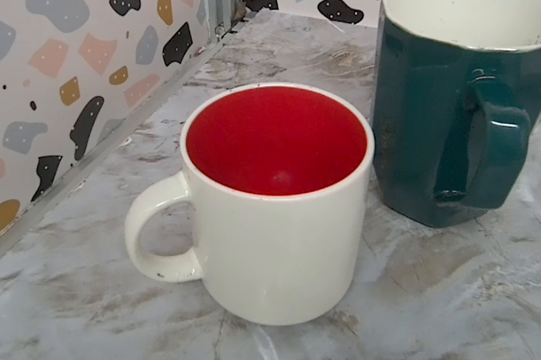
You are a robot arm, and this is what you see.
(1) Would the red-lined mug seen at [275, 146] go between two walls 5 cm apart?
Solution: No.
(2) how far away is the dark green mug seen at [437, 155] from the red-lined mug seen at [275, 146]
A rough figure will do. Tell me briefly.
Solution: Around 8 cm.
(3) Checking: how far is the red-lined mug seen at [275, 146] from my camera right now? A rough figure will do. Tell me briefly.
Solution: Somewhere near 25 cm.
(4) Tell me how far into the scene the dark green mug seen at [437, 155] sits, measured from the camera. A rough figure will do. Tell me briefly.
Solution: Roughly 23 cm from the viewpoint.
